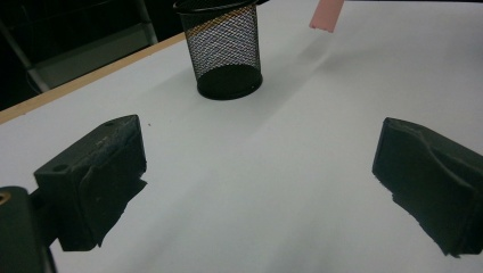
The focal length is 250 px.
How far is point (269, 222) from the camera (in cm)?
16.2
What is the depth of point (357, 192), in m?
0.171
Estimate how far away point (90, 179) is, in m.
0.060
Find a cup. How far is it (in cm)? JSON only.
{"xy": [223, 50], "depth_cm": 25.5}
